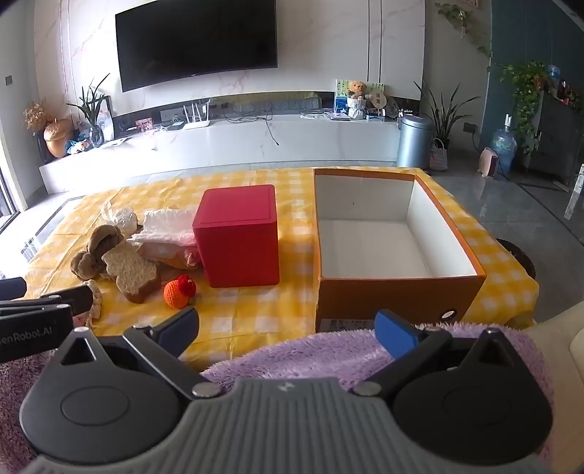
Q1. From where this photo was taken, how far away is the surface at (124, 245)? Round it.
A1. About 43 cm

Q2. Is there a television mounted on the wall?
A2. Yes, there is

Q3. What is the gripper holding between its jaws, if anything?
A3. Nothing

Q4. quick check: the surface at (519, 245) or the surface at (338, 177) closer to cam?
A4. The surface at (338, 177)

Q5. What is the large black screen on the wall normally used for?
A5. Watching shows or videos

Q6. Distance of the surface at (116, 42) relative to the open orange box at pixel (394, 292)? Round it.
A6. About 235 cm

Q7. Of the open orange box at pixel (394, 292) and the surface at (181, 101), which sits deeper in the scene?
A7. The surface at (181, 101)

